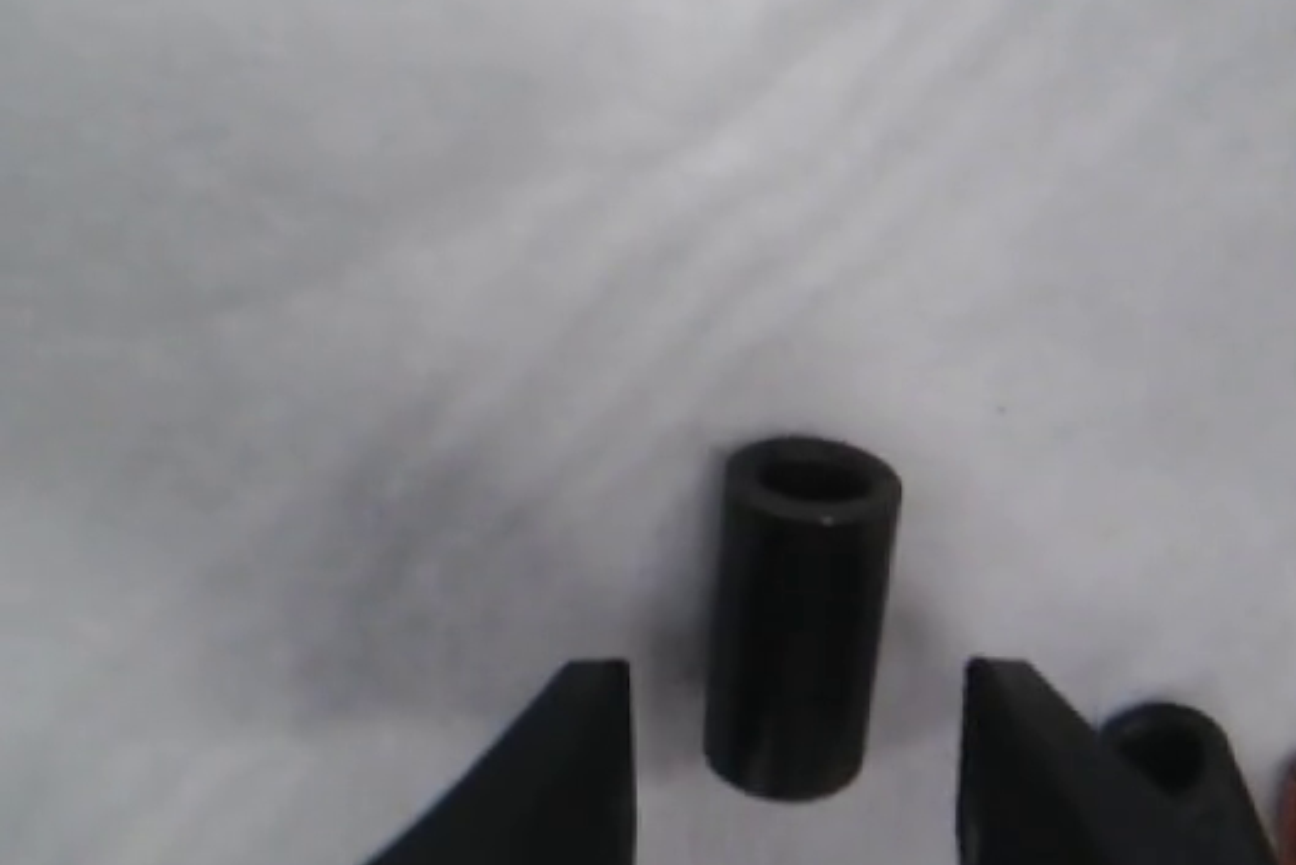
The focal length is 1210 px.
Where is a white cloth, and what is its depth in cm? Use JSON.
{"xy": [368, 185], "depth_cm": 10.3}
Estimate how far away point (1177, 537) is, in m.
0.142
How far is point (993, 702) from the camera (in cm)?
10.5
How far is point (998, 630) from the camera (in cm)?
14.0
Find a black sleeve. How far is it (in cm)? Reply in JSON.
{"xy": [804, 613], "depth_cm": 11.3}
